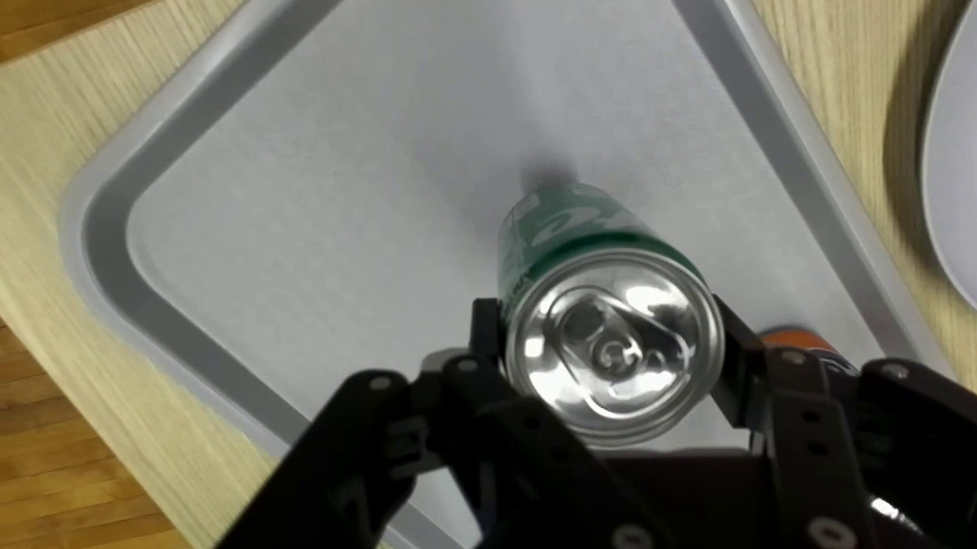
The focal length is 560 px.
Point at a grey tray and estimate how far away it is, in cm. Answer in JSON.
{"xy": [290, 203], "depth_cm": 25.5}
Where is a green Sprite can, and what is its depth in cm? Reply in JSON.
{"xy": [612, 321], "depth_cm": 14.1}
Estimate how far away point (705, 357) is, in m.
0.139
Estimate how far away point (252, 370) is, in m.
0.291
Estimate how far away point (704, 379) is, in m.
0.140
